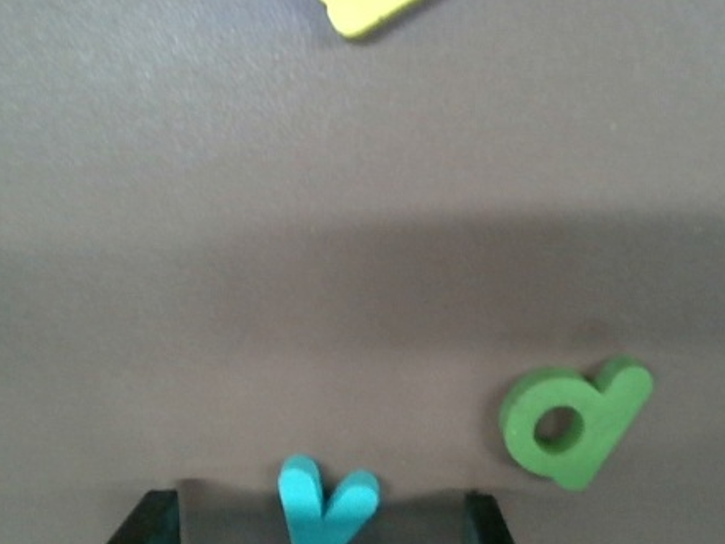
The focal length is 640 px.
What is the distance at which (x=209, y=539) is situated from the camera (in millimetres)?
158

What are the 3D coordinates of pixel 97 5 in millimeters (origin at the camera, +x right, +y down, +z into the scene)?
(-56, -57, 137)

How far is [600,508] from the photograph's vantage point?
14.9 centimetres

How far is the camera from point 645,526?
0.15m

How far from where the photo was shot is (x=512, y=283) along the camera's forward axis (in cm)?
14.1

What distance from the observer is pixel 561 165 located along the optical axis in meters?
0.14

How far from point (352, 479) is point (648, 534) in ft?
0.24

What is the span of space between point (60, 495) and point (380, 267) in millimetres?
100

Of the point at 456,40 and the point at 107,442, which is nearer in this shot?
the point at 456,40

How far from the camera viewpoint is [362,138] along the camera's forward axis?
138 mm

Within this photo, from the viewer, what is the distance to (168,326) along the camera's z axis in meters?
0.15

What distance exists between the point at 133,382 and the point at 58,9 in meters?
0.09

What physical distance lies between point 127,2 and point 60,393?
9.1 centimetres

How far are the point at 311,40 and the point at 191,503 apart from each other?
113 millimetres

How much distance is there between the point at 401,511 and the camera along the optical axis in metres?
0.15

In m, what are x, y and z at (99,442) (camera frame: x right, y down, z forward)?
(-0.065, 0.042, 0.155)

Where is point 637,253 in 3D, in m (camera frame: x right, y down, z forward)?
(0.060, -0.004, 0.138)

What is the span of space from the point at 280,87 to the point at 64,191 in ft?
0.18

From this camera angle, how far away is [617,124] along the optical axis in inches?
5.26
